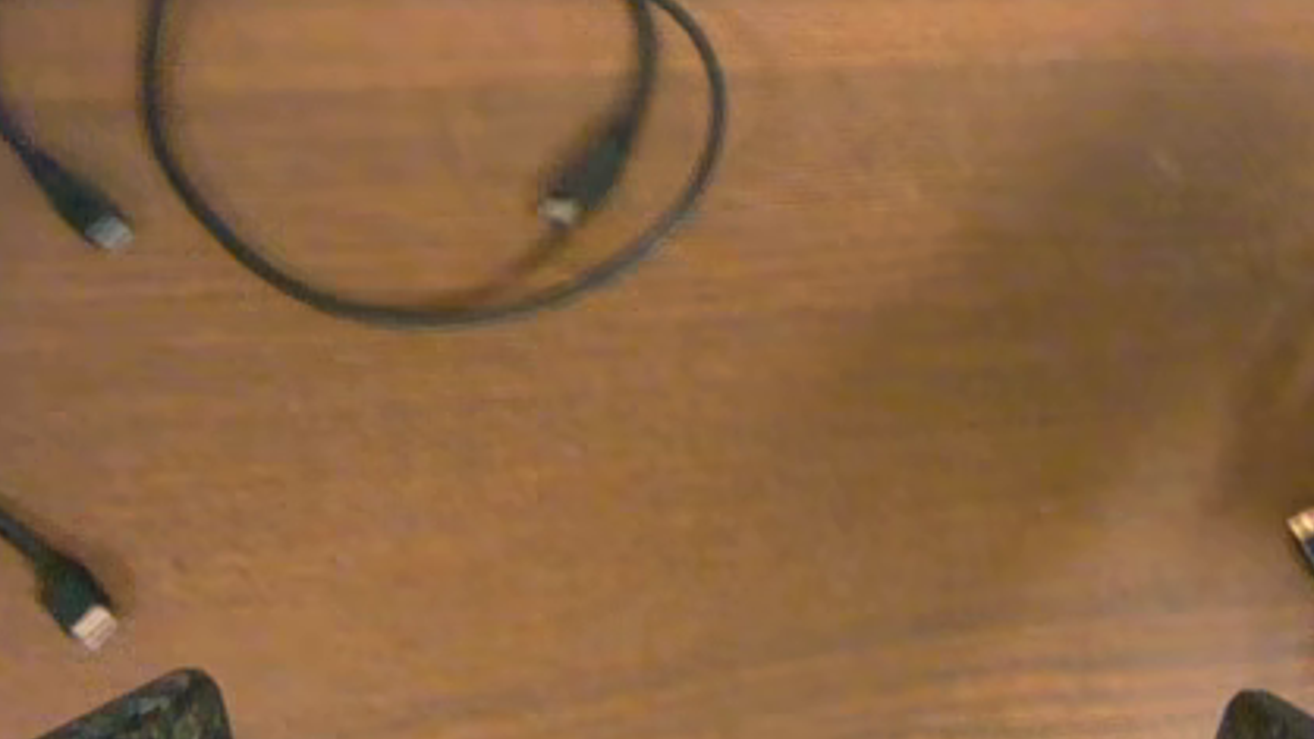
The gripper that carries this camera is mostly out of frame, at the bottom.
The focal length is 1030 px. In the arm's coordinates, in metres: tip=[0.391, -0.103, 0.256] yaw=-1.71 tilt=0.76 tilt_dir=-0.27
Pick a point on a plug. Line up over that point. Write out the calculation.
Plug: pixel (92, 215)
Spot straight below the gripper: (644, 703)
Offset right in the image: about -0.205 m
Offset up in the image: about 0.166 m
Image right, in the arm's axes = (cos(yaw), sin(yaw)) = (cos(-1.71), sin(-1.71)) = (-0.139, -0.990)
Image up, in the arm's axes = (-sin(yaw), cos(yaw)) = (0.990, -0.139)
Move = offset right * image right + offset up * image up = -0.205 * (-0.139, -0.990) + 0.166 * (0.990, -0.139) = (0.193, 0.180) m
New position = tip + move = (0.391, -0.103) + (0.193, 0.180) = (0.584, 0.077) m
Distance to move = sqrt(0.193^2 + 0.180^2) = 0.264 m
Lined up already (within 0.02 m)? 0.264 >= 0.02, so no
